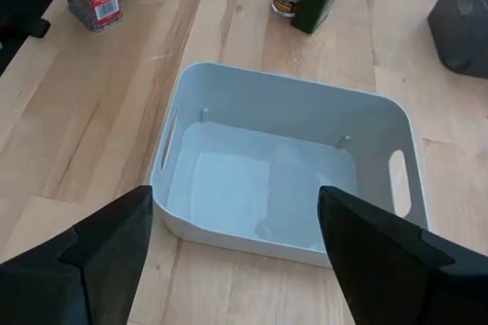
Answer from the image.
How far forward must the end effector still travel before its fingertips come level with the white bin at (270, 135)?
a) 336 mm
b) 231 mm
b
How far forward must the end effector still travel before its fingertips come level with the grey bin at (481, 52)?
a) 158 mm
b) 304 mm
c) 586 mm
b
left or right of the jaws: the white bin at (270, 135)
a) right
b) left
a
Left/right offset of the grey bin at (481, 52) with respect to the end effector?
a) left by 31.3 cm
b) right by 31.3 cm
b
